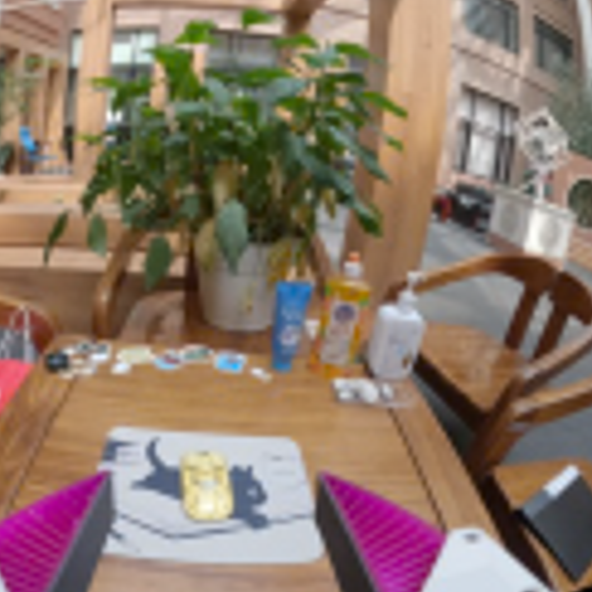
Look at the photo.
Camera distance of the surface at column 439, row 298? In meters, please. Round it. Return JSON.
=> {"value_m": 3.1}
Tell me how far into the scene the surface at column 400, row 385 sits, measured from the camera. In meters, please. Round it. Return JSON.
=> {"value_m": 0.8}
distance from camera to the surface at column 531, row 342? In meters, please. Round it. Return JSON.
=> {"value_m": 2.6}
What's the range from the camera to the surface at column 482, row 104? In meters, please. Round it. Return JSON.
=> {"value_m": 7.2}
